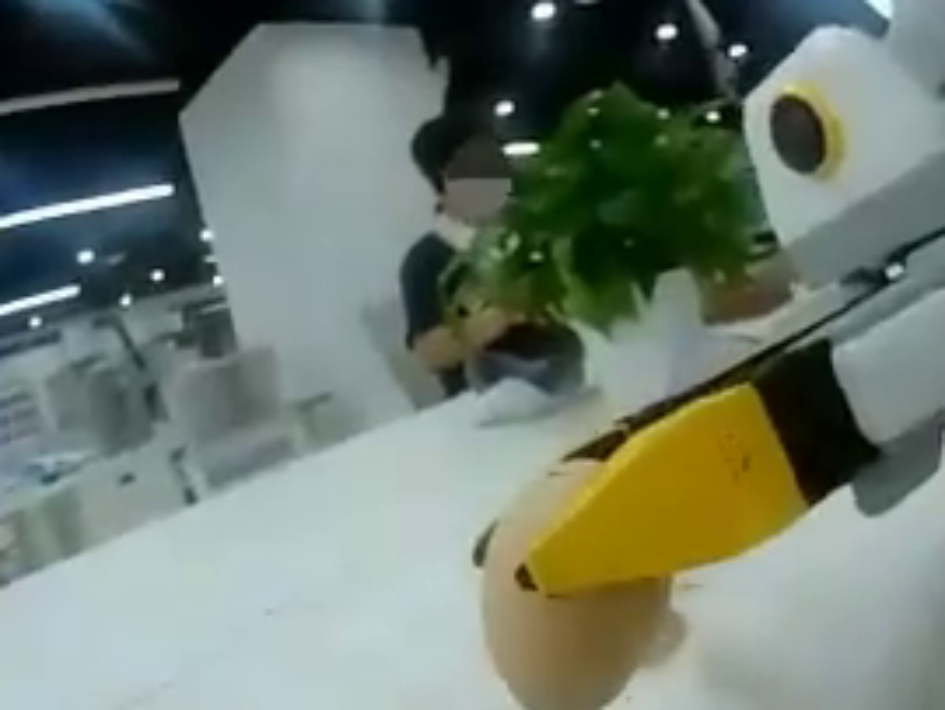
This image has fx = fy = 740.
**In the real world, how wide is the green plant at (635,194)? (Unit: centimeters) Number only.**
25.4

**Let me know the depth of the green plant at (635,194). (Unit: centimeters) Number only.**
70.8

